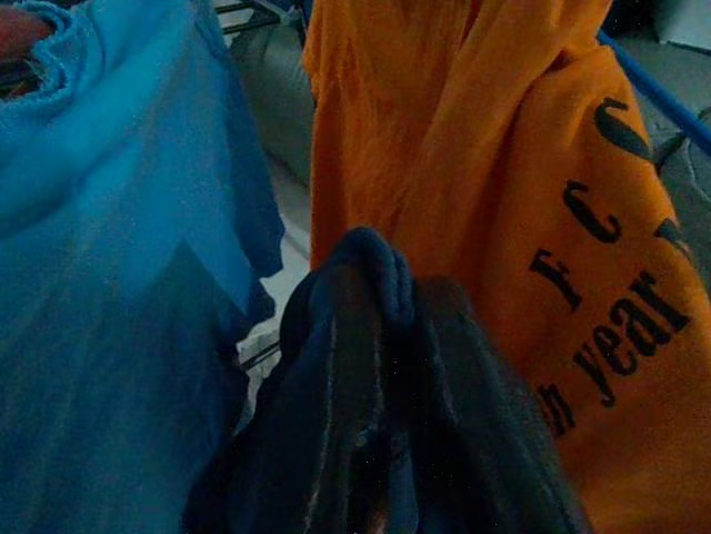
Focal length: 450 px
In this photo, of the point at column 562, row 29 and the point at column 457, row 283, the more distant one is the point at column 562, row 29.
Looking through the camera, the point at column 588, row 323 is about 0.18 m away.
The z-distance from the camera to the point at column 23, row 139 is 0.13 m.
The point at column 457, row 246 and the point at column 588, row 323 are 0.06 m apart.
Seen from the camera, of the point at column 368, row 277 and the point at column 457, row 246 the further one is the point at column 457, row 246.
